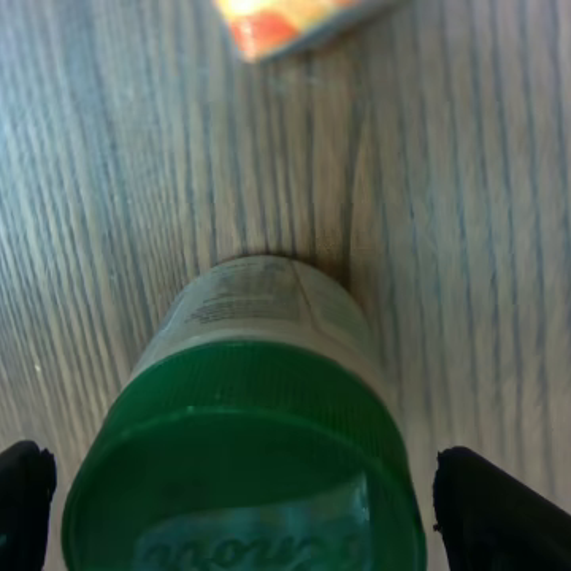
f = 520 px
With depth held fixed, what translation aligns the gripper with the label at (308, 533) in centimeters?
right by 0.9 cm, down by 0.3 cm
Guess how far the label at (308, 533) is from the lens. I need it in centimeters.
8.6 cm
